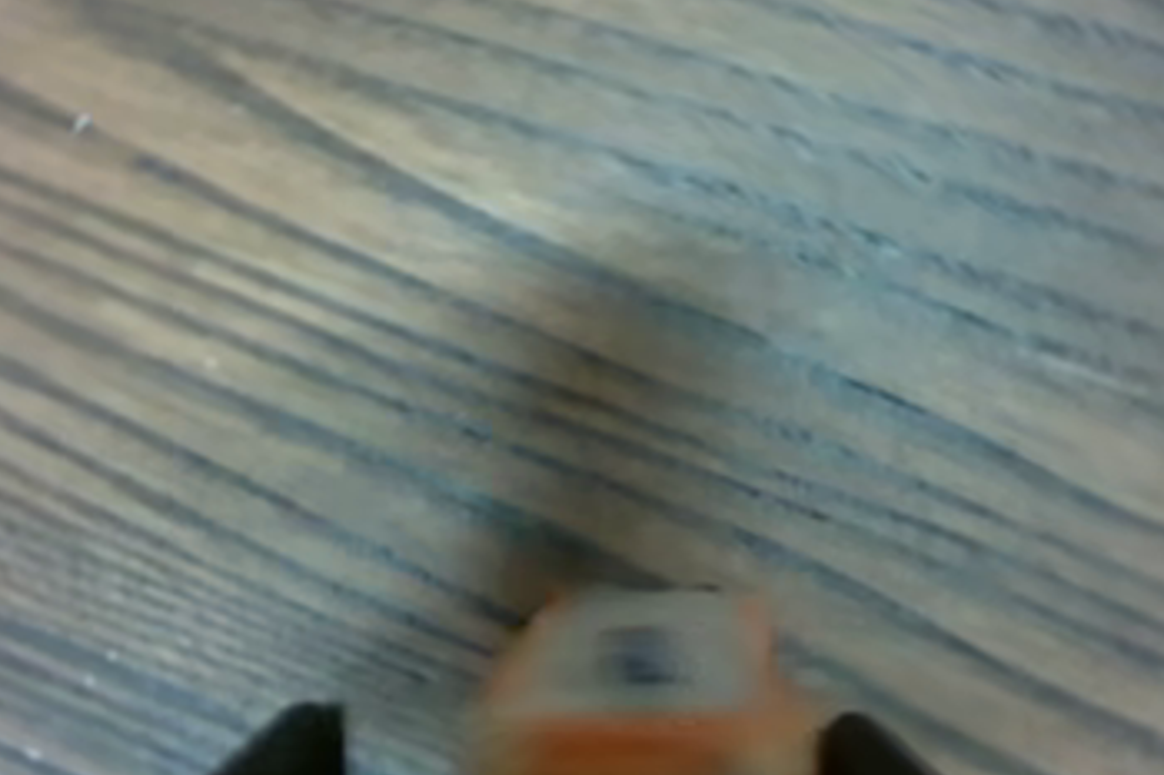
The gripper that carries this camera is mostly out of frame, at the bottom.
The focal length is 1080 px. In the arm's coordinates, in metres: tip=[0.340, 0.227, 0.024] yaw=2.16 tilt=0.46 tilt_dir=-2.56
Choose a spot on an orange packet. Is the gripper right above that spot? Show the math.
Orange packet: at (646, 723)
Where the gripper would land: (587, 763)
Gap right in the picture ~ 0.004 m
Gap up in the picture ~ 0.007 m
Picture right, in the arm's axes = (cos(yaw), sin(yaw)) = (cos(2.16), sin(2.16)) = (-0.556, 0.831)
Picture up, in the arm's axes = (-sin(yaw), cos(yaw)) = (-0.831, -0.556)
Move = gap right * picture right + gap up * picture up = 0.004 * (-0.556, 0.831) + 0.007 * (-0.831, -0.556) = (-0.008, -0.001) m
Goal = tip + move = (0.340, 0.227) + (-0.008, -0.001) = (0.332, 0.226) m
Length of the move = sqrt((-0.008)**2 + (-0.001)**2) = 0.008 m
Lined up (within 0.02 m)? 0.008 < 0.02, so yes
